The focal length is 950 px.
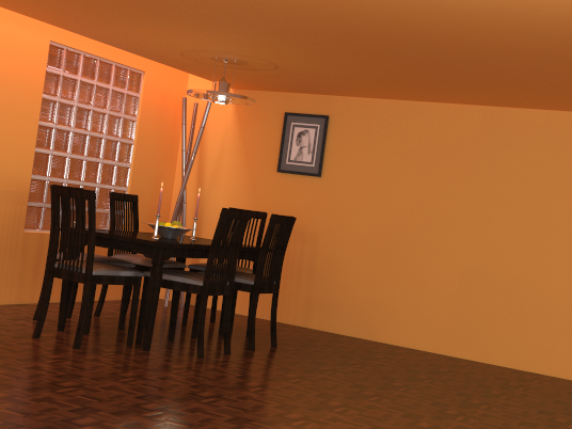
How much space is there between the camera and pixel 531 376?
19.9ft

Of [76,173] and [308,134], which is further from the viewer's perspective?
[308,134]

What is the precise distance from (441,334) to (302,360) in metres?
1.47

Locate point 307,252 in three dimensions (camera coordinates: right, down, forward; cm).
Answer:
(16, 28, 698)

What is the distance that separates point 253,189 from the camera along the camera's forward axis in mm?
7212

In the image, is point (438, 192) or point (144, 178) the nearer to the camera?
point (438, 192)

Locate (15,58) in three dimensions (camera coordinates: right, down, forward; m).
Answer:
(-1.67, -0.97, 5.76)

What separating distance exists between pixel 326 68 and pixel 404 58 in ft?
2.66

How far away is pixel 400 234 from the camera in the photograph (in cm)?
668

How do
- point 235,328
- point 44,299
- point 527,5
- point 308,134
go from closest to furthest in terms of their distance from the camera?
point 527,5 < point 44,299 < point 235,328 < point 308,134

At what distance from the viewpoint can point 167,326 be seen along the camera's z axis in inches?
237

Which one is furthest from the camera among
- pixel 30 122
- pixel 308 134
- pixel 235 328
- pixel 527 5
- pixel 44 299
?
pixel 308 134

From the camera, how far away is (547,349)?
6.20 metres

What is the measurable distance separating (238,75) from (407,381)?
250 cm

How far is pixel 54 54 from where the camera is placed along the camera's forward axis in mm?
6109

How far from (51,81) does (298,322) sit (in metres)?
2.48

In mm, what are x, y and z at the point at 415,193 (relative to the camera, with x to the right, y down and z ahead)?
(904, -147, 6648)

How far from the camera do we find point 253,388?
4.35m

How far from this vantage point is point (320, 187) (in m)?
6.97

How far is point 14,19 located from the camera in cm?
571

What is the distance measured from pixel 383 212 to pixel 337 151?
1.90 ft

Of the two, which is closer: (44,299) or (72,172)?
(44,299)

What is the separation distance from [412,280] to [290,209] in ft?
3.51
